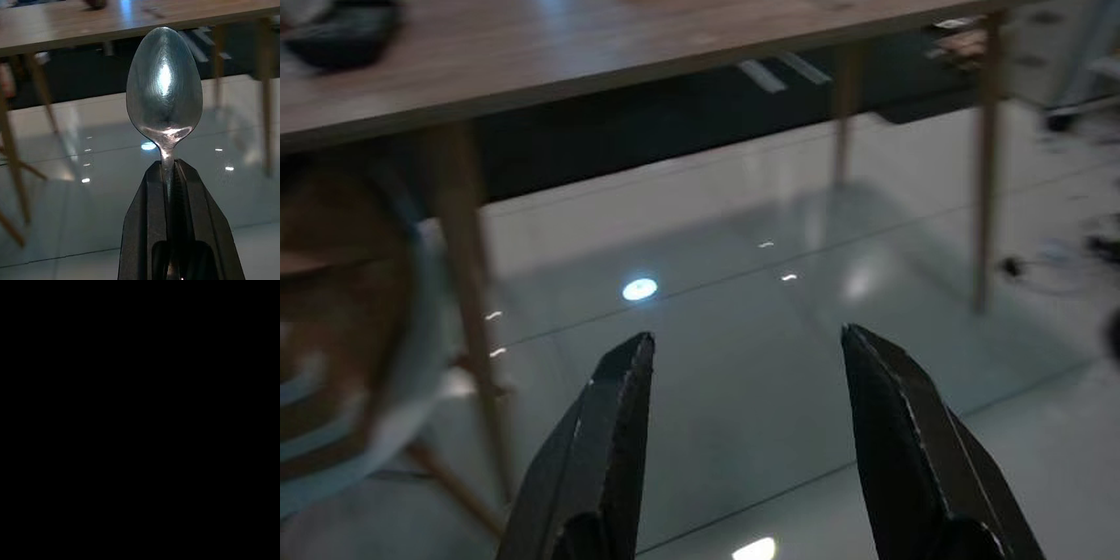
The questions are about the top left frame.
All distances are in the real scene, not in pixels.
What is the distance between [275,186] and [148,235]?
99.2 centimetres

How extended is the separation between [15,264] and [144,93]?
0.930 meters

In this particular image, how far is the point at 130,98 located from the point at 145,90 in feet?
0.045

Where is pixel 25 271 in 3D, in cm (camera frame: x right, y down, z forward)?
(-37.7, 43.4, 79.2)

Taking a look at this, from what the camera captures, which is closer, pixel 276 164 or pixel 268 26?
pixel 268 26

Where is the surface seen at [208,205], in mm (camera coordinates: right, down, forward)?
(22, 21, 76)

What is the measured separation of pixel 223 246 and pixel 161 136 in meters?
0.065

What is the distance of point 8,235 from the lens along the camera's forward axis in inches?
35.62

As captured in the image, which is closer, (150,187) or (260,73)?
(150,187)

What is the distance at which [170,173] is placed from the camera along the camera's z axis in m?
0.092

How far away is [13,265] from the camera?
2.659 ft

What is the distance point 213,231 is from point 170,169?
3.1 centimetres

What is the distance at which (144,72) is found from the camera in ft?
0.406

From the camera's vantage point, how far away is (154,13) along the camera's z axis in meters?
0.733

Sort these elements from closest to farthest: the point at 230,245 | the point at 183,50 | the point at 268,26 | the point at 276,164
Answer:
the point at 230,245, the point at 183,50, the point at 268,26, the point at 276,164

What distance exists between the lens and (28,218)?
3.069 feet

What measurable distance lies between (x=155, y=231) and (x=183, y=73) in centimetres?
8.0

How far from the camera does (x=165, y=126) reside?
0.121m

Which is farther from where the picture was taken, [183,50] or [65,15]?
[65,15]

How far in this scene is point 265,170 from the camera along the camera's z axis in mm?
941

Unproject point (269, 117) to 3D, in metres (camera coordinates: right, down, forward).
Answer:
(0.444, -0.077, 0.812)

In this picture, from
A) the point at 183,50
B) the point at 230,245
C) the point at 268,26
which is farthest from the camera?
the point at 268,26

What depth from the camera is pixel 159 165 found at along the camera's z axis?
0.100 m
